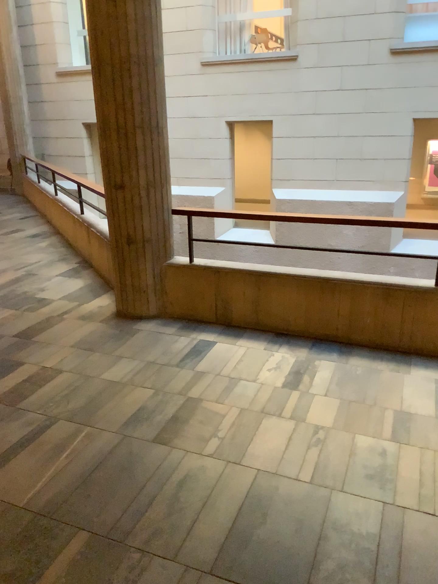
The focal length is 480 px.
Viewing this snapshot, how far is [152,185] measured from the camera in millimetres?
3787

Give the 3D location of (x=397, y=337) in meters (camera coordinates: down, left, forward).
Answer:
(0.37, -1.27, 3.44)

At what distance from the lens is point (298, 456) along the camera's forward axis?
7.87 ft

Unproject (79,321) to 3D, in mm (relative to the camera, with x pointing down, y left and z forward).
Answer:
(303, 1159, 4059)

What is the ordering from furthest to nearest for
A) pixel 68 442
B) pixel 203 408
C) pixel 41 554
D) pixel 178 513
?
pixel 203 408 > pixel 68 442 > pixel 178 513 > pixel 41 554

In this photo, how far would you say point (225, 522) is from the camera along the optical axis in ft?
6.61

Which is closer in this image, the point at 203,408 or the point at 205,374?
the point at 203,408

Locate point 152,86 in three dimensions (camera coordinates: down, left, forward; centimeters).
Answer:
(-146, 48, 354)

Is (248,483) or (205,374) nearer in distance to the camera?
(248,483)

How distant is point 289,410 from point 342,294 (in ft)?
3.66

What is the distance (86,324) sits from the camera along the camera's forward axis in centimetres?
401

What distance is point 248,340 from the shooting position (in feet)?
12.1

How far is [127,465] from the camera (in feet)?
7.75

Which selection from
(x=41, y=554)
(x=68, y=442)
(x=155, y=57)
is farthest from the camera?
(x=155, y=57)

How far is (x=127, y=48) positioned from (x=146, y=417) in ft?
8.33

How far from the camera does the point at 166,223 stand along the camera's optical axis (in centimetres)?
395

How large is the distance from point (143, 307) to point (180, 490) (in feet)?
6.84

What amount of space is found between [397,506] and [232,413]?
3.28ft

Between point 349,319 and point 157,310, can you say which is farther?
point 157,310

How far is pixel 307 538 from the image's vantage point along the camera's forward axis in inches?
76.2

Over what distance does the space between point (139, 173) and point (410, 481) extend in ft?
9.03

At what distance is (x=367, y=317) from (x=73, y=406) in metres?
2.09

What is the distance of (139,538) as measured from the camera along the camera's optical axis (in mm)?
1943
